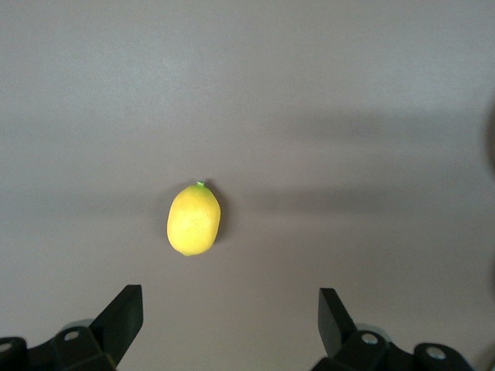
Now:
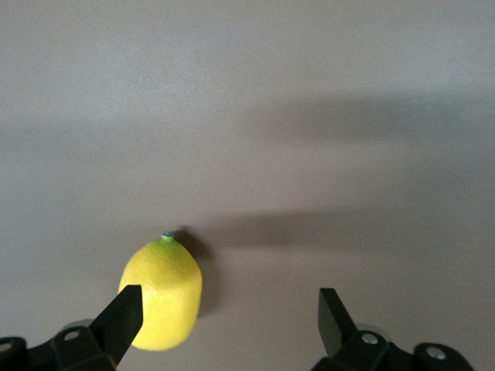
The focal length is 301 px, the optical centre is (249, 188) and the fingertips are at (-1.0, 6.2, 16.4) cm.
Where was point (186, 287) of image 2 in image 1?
[212, 212]
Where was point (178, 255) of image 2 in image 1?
[208, 194]
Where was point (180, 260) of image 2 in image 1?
[209, 197]
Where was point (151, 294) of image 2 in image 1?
[193, 213]
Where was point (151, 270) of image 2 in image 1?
[192, 200]
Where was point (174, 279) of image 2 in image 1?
[206, 207]
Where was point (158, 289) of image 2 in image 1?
[197, 211]
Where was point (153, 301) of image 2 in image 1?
[194, 218]
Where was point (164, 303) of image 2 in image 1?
[200, 219]
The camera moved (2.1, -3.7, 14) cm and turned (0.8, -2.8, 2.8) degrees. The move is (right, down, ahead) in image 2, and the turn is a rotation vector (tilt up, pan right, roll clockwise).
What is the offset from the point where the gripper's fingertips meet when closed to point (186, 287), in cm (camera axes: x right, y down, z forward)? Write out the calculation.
Match in image 1: (212, 212)
Lens distortion: small
Corrected for the turn = (212, 212) rotated by (-0.8, 2.8, -2.8) degrees = (228, 218)
Parallax in y = 218 - 287 = -69 px
Pixels from centre = 218 - 188 = 30 px
Depth = (focal length × move down - pixels from centre × move ahead) / parallax = (301 × (-3.7) - 30 × 14) / (-69) = (-1113.7 - 420) / (-69) = -1533.7 / (-69) = 22.2 cm
Right of the camera = (x - centre x) × depth / focal length = (186 - 249) × 22.2 / 301 = -4.6 cm
Down from the camera = (y - centre y) × depth / focal length = (287 - 188) × 22.2 / 301 = 7.3 cm
From the fingertips = (right, down, depth) - fingertips = (-4.6, 7.3, 22.2) - (-1.0, 6.2, 16.4) = (-3.6, 1.1, 5.8) cm
Would the fingertips close on that exact spot? no
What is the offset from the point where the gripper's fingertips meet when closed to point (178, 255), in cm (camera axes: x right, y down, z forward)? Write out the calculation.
Match in image 1: (208, 194)
Lens distortion: small
Corrected for the turn = (208, 194) rotated by (-0.8, 2.8, -2.8) degrees = (223, 200)
Parallax in y = 200 - 255 = -55 px
Pixels from centre = 200 - 188 = 12 px
Depth = (focal length × move down - pixels from centre × move ahead) / parallax = (301 × (-3.7) - 12 × 14) / (-55) = (-1113.7 - 168) / (-55) = -1281.7 / (-55) = 23.3 cm
Right of the camera = (x - centre x) × depth / focal length = (178 - 249) × 23.3 / 301 = -5.5 cm
Down from the camera = (y - centre y) × depth / focal length = (255 - 188) × 23.3 / 301 = 5.2 cm
From the fingertips = (right, down, depth) - fingertips = (-5.5, 5.2, 23.3) - (-1.0, 6.2, 16.4) = (-4.5, -1.0, 6.9) cm
Would the fingertips close on that exact spot? no
